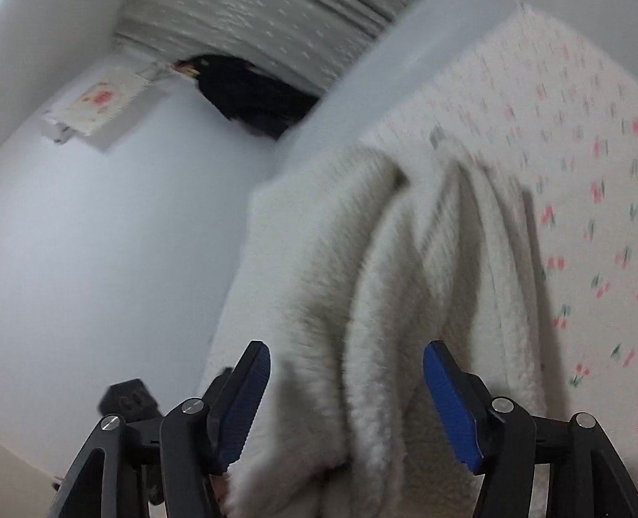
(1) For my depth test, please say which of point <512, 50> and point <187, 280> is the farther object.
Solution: Point <187, 280> is farther.
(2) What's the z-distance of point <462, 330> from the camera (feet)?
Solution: The depth is 0.5 feet.
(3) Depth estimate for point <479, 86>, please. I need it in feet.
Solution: Somewhere near 0.9 feet.
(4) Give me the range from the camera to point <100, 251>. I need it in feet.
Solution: I'd estimate 4.8 feet.
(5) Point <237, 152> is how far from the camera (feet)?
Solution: About 7.7 feet from the camera.
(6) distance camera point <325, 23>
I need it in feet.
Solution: It's 5.9 feet away.
